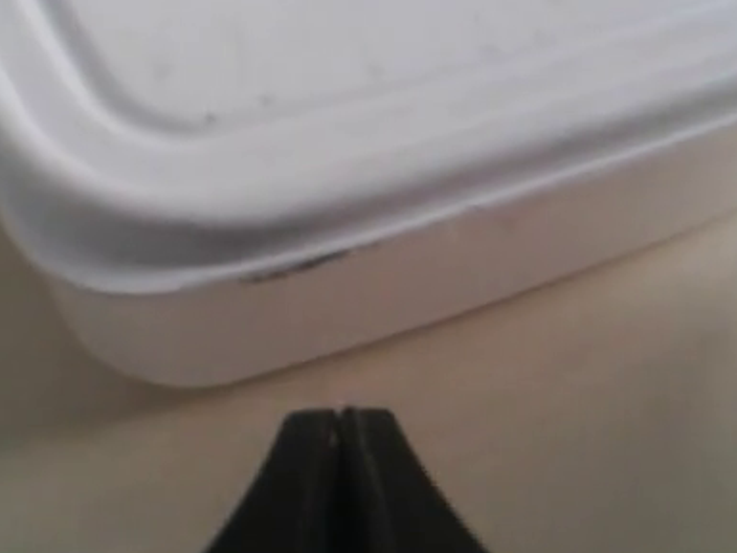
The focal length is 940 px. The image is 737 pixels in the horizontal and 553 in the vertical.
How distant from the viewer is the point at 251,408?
157 mm

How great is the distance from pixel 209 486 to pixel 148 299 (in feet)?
0.185

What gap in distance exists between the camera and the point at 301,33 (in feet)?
0.366

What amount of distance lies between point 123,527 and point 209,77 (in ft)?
0.245

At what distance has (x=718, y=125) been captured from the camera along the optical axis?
12.2 centimetres

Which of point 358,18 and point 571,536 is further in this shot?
point 571,536

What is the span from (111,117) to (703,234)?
0.428ft

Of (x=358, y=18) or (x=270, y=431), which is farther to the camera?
(x=270, y=431)

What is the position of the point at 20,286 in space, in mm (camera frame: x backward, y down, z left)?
(-160, 2, 60)

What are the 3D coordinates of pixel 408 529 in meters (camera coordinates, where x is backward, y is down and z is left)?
(-0.088, 0.023, -0.004)

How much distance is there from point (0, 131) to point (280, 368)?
7.4 cm

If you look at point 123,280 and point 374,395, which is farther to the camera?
point 374,395

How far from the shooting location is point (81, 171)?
9.7 cm

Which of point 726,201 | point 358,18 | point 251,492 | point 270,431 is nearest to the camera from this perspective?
point 251,492

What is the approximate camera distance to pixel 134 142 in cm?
10.0

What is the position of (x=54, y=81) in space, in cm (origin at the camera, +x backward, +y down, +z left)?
(-10.2, -2.1, 3.5)

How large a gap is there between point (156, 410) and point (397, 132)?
0.071m

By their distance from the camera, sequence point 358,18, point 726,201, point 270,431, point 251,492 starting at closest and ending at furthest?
1. point 251,492
2. point 358,18
3. point 270,431
4. point 726,201

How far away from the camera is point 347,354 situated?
6.48 inches

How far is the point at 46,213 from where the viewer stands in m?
0.095

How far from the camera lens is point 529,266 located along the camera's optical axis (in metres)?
0.168

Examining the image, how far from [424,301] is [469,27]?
0.054m

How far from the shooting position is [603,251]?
7.04 inches
